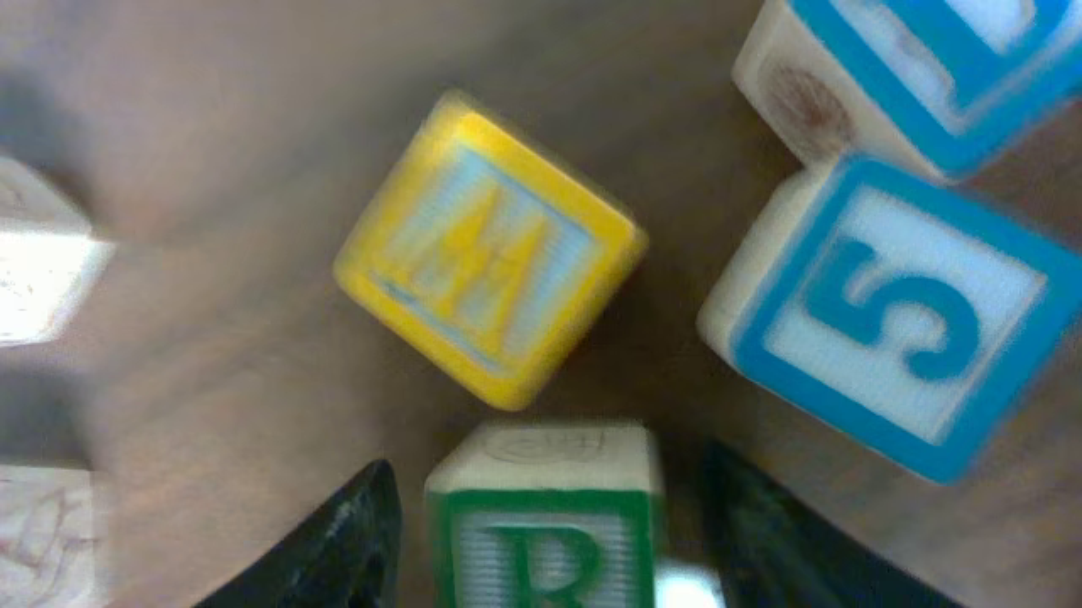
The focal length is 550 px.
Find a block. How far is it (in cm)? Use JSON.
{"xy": [891, 304], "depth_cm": 6.3}
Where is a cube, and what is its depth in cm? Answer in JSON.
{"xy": [910, 81], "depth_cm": 6.1}
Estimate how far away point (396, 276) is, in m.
0.073
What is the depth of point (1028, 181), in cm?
8.8
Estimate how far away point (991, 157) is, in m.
0.089
